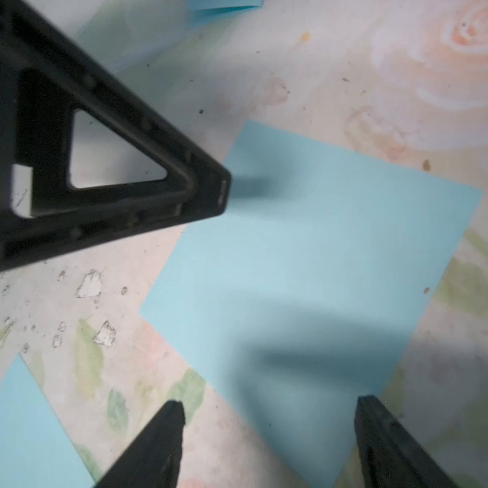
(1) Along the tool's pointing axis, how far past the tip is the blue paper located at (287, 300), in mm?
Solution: 36
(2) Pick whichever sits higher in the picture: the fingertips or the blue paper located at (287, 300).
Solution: the blue paper located at (287, 300)
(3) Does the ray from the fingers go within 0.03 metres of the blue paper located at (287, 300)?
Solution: yes
